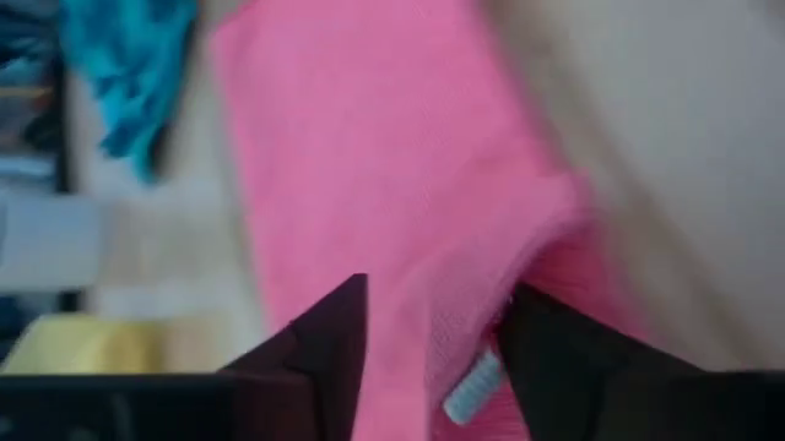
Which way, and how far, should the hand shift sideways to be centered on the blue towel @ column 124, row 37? 23.6 centimeters to the left
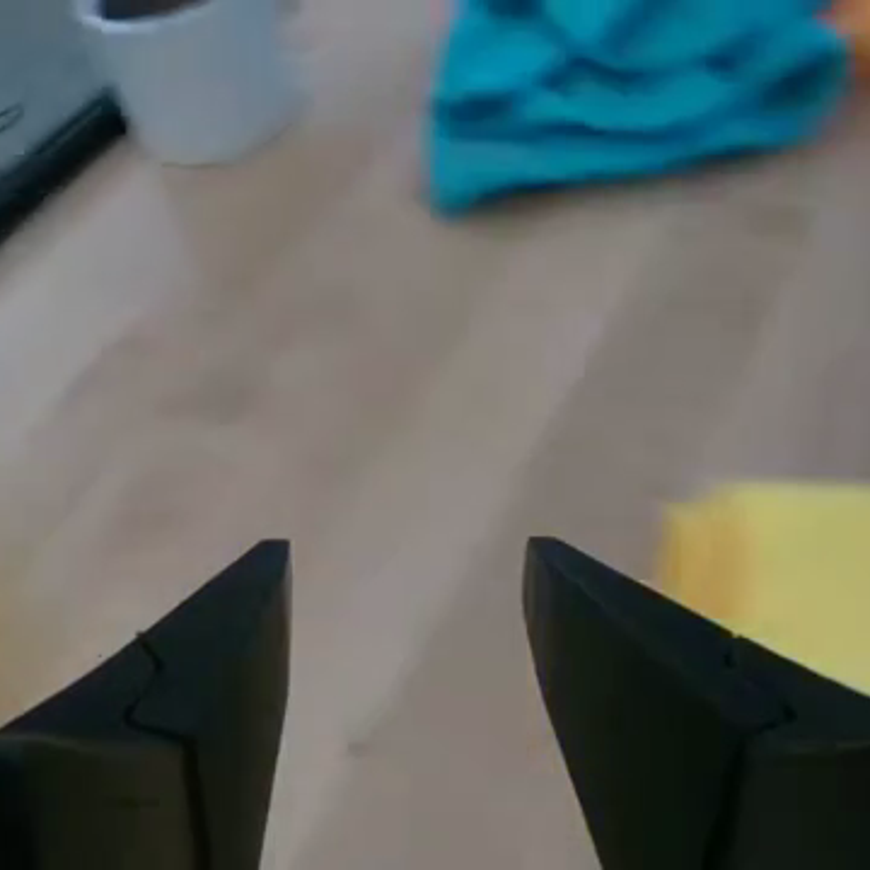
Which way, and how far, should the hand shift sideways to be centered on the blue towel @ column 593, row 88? 10.2 centimeters to the right
